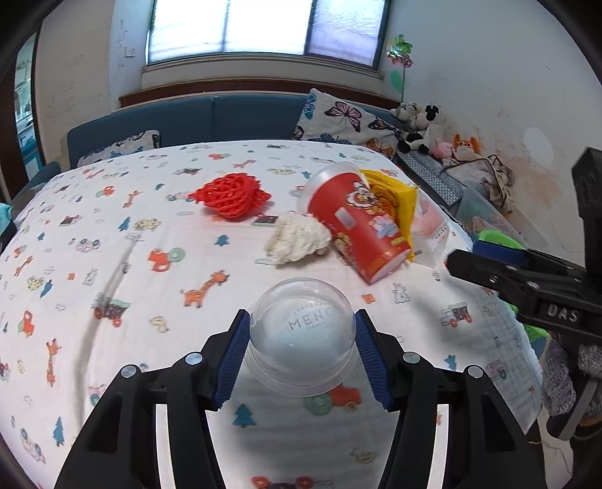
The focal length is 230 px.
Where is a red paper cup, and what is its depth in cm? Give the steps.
Position in the image: (337, 196)
Opposite edges: (333, 242), (377, 200)
Apparent span = sqrt((377 - 333)^2 + (242 - 200)^2) = 61 px
Physical span: about 6.2 cm
Depth = focal length * physical span / apparent span = 230 * 6.2 / 61 = 23.4 cm
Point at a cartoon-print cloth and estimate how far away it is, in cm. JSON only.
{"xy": [116, 270], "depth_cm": 20.0}
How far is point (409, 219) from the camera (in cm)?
21.6
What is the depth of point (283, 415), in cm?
13.8
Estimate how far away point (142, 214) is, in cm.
27.4
